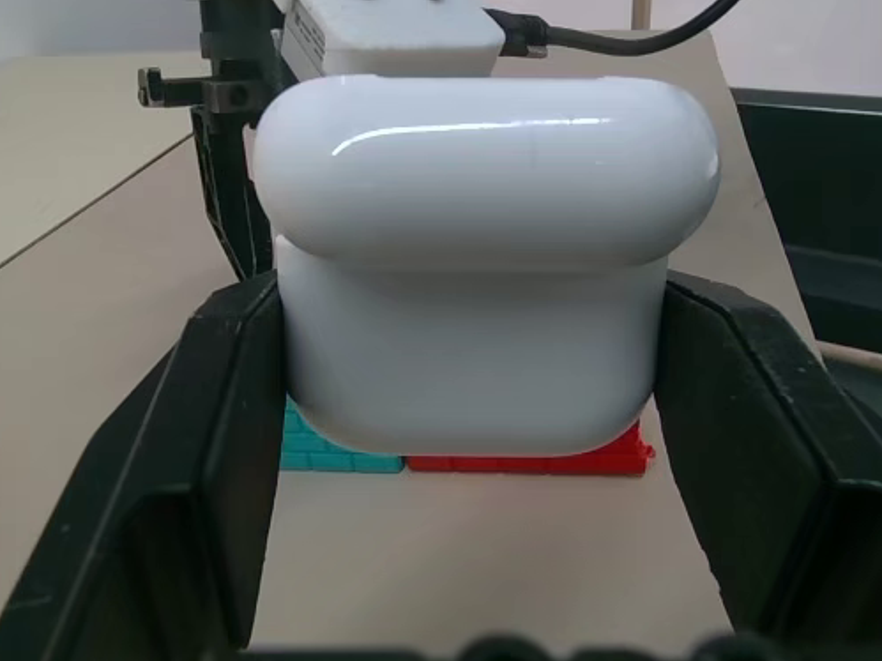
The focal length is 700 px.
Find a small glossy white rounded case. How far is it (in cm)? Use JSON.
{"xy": [478, 232], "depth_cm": 7.2}
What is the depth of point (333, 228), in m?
0.073
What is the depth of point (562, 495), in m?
0.195
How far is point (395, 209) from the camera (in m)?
0.071
